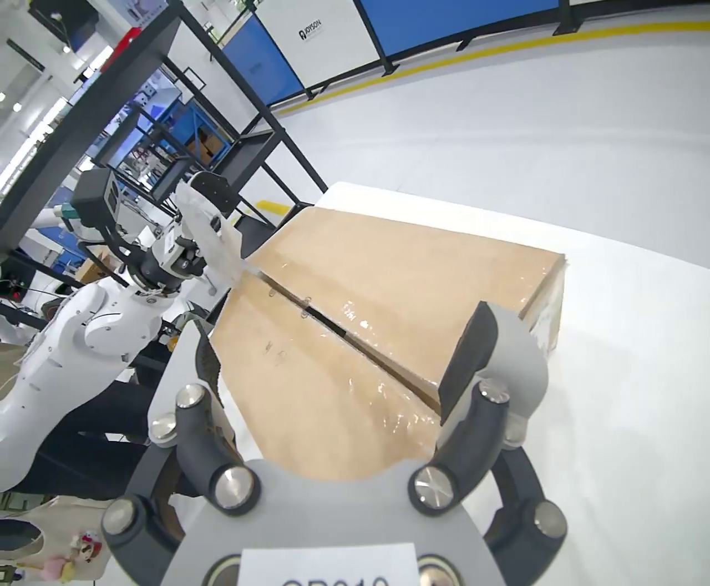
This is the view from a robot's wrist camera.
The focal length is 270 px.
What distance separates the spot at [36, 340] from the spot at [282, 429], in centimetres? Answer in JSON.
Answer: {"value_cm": 38.0}
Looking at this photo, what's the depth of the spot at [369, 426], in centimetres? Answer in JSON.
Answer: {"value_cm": 17.7}
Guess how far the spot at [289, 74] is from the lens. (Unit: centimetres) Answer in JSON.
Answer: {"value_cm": 310.6}
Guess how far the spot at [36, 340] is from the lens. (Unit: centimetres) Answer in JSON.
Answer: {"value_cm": 34.0}
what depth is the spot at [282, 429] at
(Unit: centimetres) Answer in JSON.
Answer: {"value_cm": 21.6}
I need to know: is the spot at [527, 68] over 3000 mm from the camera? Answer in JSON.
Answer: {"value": false}
